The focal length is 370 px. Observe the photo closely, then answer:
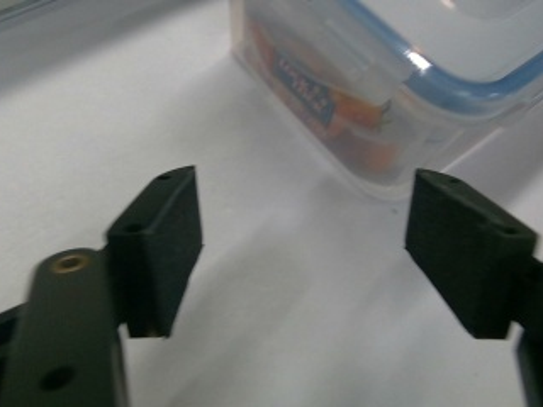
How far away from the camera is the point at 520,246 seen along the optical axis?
71 millimetres

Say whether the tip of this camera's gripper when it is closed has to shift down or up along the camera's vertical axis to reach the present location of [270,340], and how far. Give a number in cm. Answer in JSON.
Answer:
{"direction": "down", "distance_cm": 4.3}

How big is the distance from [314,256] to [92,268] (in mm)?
83

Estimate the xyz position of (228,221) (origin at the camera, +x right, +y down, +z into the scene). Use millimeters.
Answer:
(-16, 7, 140)

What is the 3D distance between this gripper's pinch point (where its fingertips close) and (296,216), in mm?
32

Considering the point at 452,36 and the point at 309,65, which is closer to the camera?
the point at 309,65

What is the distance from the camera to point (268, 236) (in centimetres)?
13.9

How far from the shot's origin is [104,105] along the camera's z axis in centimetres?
16.0

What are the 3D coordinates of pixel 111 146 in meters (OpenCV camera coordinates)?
(-0.065, -0.023, 0.151)

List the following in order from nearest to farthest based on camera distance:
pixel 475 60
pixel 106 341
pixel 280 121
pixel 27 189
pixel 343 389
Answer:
pixel 106 341 → pixel 343 389 → pixel 27 189 → pixel 280 121 → pixel 475 60

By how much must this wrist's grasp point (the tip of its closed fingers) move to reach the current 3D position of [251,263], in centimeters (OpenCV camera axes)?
(-1.9, 2.0, 2.2)

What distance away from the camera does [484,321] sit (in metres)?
0.078

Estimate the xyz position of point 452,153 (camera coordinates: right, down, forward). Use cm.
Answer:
(7.3, -2.0, 14.7)

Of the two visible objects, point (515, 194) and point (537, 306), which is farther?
point (515, 194)

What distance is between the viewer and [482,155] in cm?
16.5

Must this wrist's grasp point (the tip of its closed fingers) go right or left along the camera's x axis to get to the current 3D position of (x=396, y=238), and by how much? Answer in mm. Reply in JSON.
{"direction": "right", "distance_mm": 36}

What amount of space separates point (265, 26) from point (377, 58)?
0.060 meters

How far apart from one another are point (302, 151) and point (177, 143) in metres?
0.053

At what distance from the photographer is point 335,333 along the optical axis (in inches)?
4.88

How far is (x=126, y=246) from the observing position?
0.072 metres

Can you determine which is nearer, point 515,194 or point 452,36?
point 515,194

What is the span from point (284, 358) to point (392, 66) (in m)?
0.094

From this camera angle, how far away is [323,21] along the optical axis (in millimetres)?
114

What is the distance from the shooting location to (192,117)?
16.1cm

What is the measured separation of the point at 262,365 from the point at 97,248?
0.070 metres

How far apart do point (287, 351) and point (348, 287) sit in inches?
1.23

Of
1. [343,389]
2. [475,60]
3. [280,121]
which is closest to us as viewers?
[343,389]
